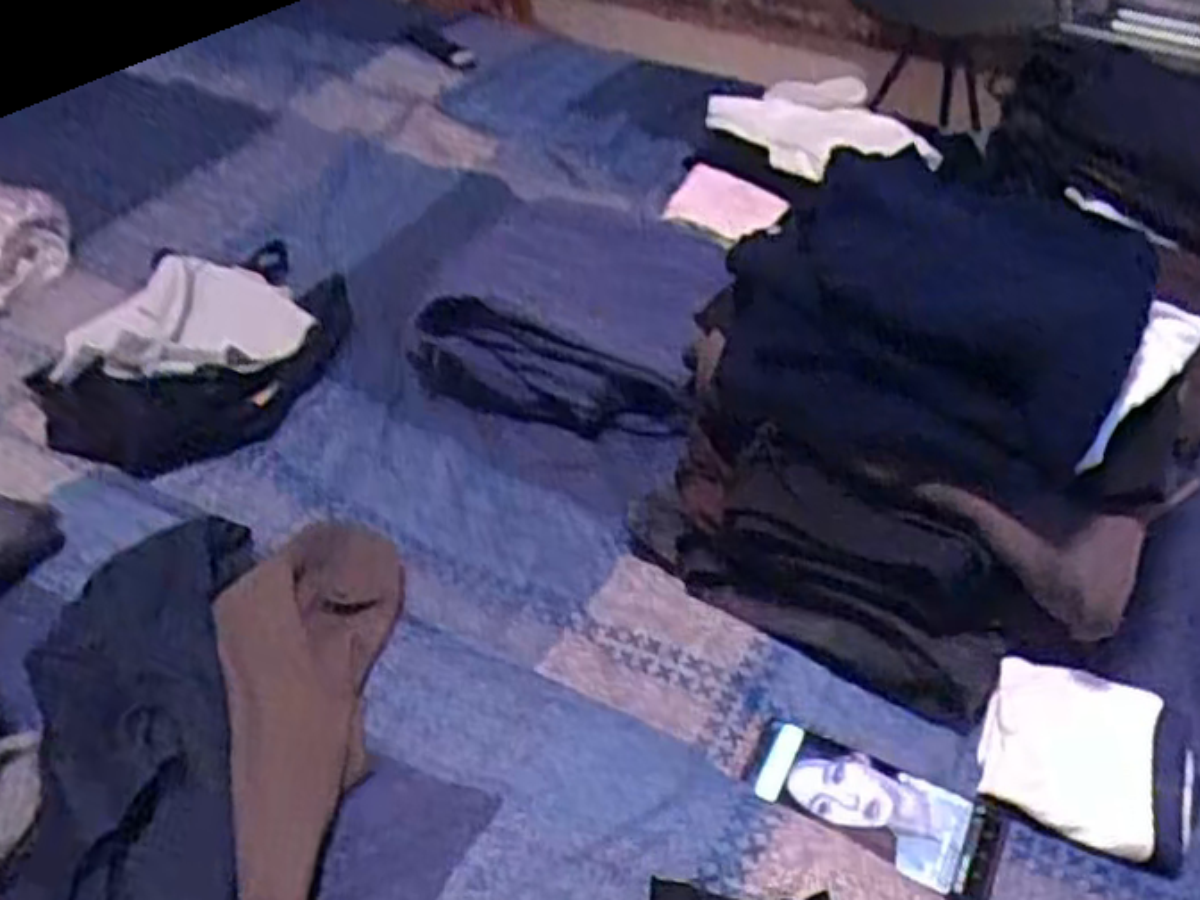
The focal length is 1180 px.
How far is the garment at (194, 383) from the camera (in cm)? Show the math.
Edge pixels: (50, 448), (280, 240)
Physical size ~ 27.3 cm
Apparent size = sqrt((280 - 50)**2 + (448 - 240)**2) = 310 px
Depth = focal length * physical size / apparent size = 1180 * 27.3 / 310 = 103.9 cm
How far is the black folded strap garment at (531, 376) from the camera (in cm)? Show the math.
Edge pixels: (412, 326), (684, 431)
Physical size ~ 25.1 cm
Apparent size = sqrt((684 - 412)**2 + (431 - 326)**2) = 292 px
Depth = focal length * physical size / apparent size = 1180 * 25.1 / 292 = 101.4 cm
